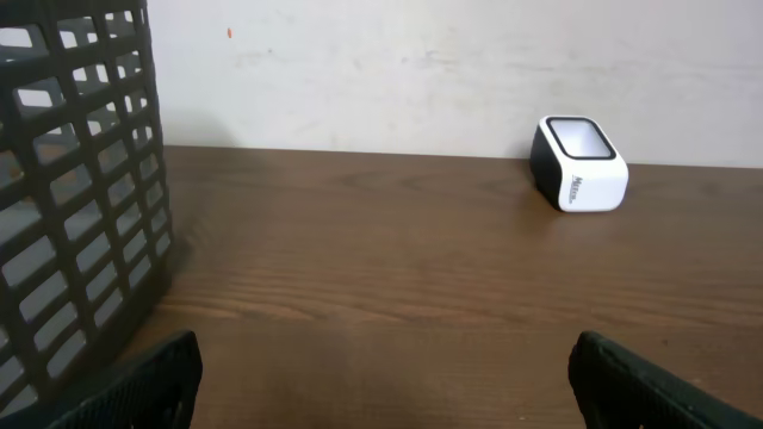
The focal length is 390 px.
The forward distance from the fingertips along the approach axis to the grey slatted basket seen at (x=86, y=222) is 12.2 cm.
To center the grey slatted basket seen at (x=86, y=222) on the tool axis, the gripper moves 16.8 cm to the left and 2.7 cm down.
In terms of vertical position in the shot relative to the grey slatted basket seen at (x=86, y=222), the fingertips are further down.
